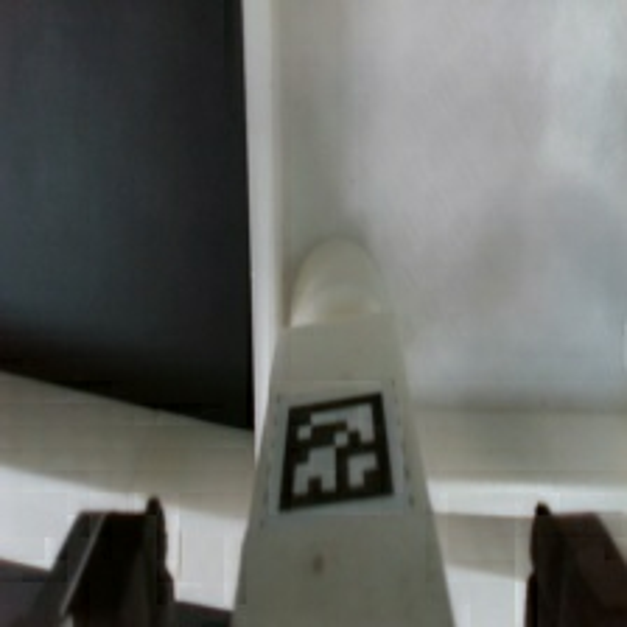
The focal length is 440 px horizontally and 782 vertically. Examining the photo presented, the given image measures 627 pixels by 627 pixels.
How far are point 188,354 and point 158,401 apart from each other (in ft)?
0.05

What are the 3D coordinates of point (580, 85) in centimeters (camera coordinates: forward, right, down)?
(13.5, 8.0, -3.8)

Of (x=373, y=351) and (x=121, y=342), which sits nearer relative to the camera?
(x=373, y=351)

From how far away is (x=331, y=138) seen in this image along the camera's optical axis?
137 mm

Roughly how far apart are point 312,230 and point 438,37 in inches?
1.97

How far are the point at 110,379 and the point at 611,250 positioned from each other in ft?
0.57

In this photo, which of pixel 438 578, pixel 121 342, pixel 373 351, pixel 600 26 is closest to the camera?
pixel 438 578

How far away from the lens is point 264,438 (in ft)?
0.29

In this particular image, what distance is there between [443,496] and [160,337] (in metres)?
0.10

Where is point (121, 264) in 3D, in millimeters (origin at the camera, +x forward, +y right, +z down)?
(149, -66, -8)

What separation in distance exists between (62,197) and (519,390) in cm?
15.8

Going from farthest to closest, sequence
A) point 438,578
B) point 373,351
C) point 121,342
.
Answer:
1. point 121,342
2. point 373,351
3. point 438,578

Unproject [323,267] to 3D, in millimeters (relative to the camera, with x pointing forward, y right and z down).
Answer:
(138, 2, -7)

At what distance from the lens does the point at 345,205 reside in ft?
0.47

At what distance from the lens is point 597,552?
0.240ft

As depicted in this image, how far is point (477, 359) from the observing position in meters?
0.15

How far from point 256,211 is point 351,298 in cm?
3.2

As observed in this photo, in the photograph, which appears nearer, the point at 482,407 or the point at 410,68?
the point at 410,68

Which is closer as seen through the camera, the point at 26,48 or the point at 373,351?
the point at 373,351

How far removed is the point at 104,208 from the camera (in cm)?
14.5

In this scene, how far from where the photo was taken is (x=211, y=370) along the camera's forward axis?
0.16 m

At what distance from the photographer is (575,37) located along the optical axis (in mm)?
132

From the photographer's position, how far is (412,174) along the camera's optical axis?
140 mm
